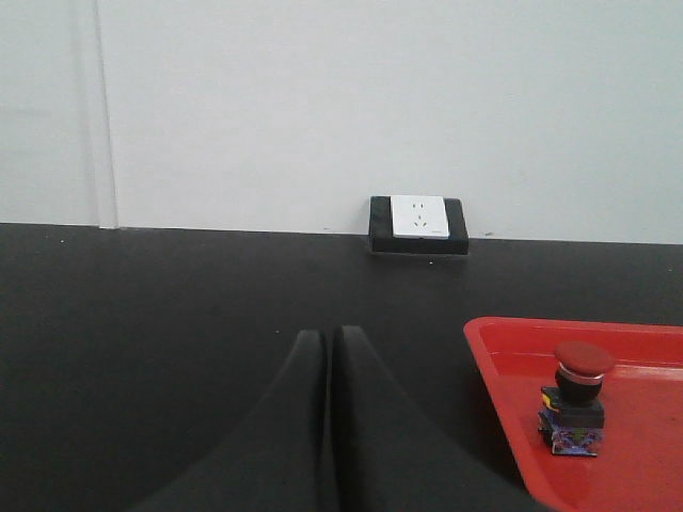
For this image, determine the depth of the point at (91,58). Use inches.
approximately 31.6 in
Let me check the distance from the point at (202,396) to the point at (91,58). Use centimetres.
approximately 59.5 cm
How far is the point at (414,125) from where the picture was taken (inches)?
approximately 32.8 in
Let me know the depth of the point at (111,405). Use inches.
approximately 16.7 in
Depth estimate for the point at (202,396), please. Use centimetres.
approximately 44.2 cm
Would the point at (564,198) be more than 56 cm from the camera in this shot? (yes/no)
yes
